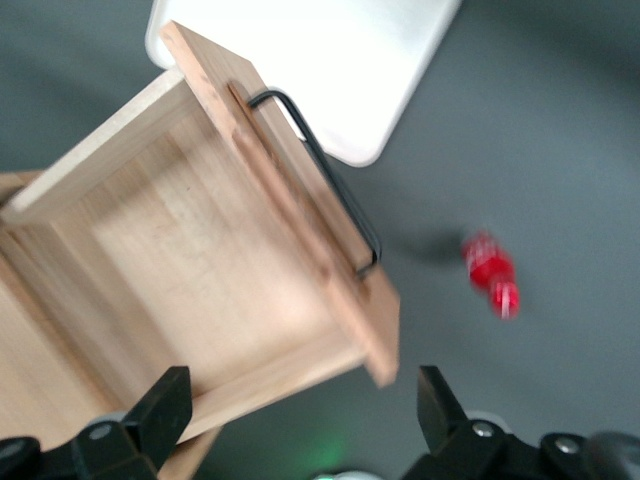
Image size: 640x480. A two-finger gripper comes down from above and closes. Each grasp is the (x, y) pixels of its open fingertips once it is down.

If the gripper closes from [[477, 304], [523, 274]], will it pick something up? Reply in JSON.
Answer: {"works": true}

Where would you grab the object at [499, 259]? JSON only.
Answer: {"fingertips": [[469, 307], [523, 262]]}

